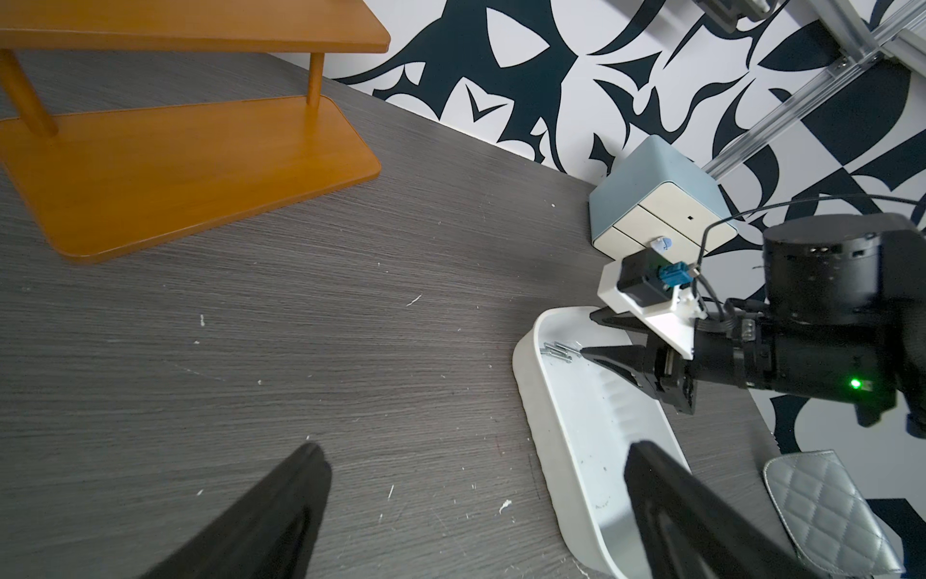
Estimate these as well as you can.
hmm, the storage box @ [596, 441]... left of my hand or right?

Easy: right.

how far ahead along the gripper direction is the storage box @ [596, 441]
Measure in m.

0.208 metres or so.

